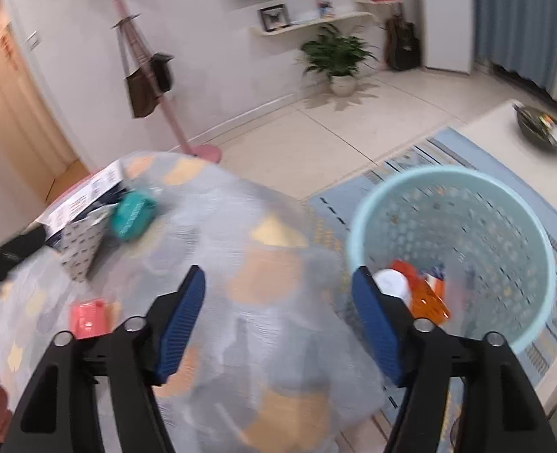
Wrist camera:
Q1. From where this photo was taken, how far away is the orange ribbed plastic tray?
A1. The camera can't see the orange ribbed plastic tray from here.

Q2. Depth reading at the potted plant?
A2. 1.464 m or so.

Q3. So how far away from us is the spot at pixel x=370, y=240 in this picture?
A3. It's about 0.315 m away.

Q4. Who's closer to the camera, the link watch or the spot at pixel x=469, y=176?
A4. This image doesn't seem to have a link watch in it.

Q5. What's the z-distance of the spot at pixel x=135, y=349 from the camera?
A5. Approximately 0.064 m.

